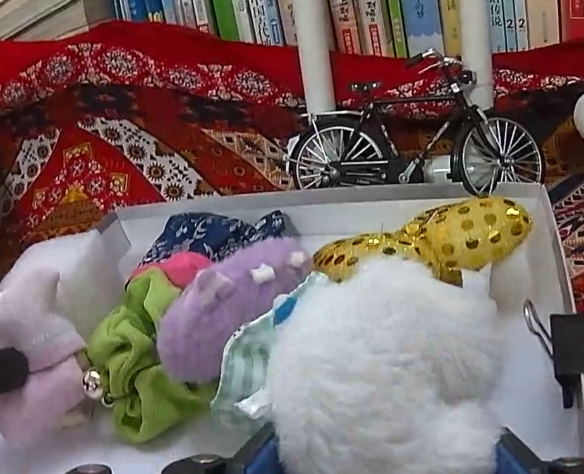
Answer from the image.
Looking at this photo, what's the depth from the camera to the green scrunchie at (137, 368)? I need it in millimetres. Around 220 millimetres
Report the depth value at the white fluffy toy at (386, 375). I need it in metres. Around 0.117 metres
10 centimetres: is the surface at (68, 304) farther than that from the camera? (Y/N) Y
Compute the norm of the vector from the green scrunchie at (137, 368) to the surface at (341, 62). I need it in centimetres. Around 25.5 centimetres
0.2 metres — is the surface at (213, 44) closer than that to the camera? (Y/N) N
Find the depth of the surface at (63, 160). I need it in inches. Around 16.7 inches
